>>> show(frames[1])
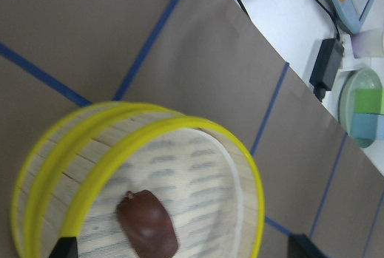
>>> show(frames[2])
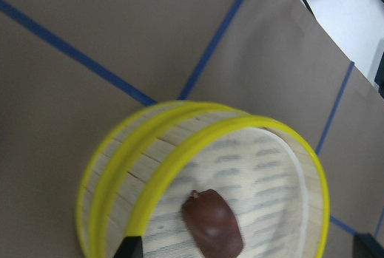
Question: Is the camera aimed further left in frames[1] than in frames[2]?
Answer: no

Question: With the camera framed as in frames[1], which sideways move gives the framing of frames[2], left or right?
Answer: left

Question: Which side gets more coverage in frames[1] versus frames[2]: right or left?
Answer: right

